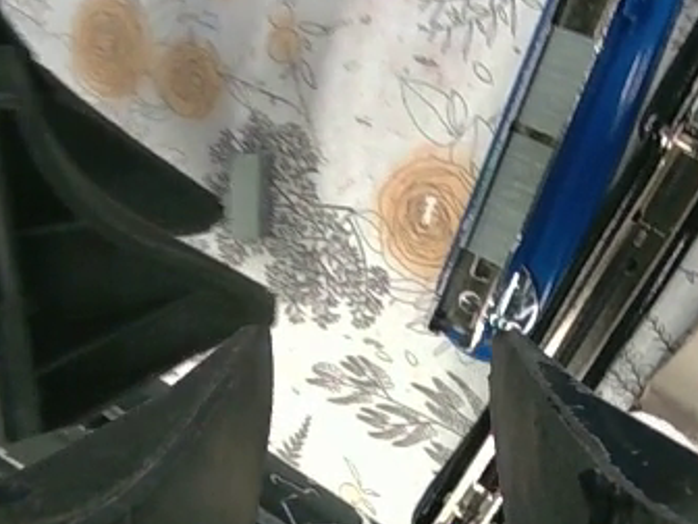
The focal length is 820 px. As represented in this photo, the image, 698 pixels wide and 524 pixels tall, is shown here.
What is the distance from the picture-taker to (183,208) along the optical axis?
0.28 m

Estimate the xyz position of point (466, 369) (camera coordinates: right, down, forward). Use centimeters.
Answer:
(3.7, 3.4, 25.7)

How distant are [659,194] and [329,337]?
0.13m

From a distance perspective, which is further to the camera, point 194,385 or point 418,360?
point 418,360

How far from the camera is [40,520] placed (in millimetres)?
66

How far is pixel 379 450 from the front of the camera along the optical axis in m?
0.28

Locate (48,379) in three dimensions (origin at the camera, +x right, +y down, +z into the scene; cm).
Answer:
(-7.6, 3.0, 21.0)

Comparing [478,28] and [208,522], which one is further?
[478,28]

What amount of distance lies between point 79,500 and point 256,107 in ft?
0.72

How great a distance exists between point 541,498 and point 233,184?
211 millimetres

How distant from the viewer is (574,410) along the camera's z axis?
101mm

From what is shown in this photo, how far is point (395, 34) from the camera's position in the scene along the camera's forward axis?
9.84 inches

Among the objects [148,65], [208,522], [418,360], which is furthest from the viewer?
[148,65]

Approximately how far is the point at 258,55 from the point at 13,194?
0.405 ft

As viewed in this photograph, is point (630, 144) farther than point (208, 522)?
Yes

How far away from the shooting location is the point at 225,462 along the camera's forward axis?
0.10m

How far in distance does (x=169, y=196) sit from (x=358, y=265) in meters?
0.07

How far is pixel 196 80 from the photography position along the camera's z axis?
0.957 ft

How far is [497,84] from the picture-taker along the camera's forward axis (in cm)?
23.7

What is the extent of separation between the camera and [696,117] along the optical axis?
0.606 feet

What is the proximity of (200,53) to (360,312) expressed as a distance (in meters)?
0.11

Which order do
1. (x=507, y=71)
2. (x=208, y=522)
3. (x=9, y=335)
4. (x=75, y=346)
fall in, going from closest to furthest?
(x=208, y=522)
(x=9, y=335)
(x=75, y=346)
(x=507, y=71)

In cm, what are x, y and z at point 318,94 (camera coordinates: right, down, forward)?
(-1.0, -5.5, 26.7)
